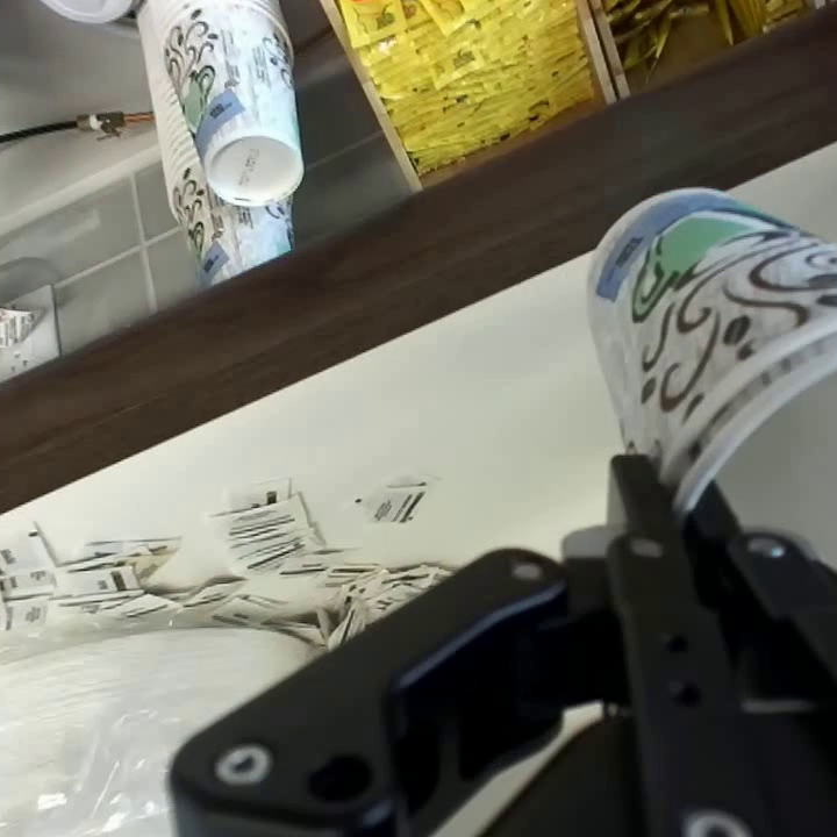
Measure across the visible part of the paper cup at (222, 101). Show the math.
True span ≈ 6.9 cm
Edge pixels: (183, 107), (294, 91)
Span in pixels = sqrt((294 - 183)^2 + (107 - 91)^2) = 112 px
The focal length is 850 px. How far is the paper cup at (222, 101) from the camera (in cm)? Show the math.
Distance = focal length * true span / span in pixels = 850 * 6.9 / 112 = 52.4 cm
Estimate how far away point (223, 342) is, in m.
0.31
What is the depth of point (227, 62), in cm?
53.4
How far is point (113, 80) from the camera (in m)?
0.87
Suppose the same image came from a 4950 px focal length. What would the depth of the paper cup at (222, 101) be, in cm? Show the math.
Distance = focal length * true span / span in pixels = 4950 * 6.9 / 112 = 305.0 cm
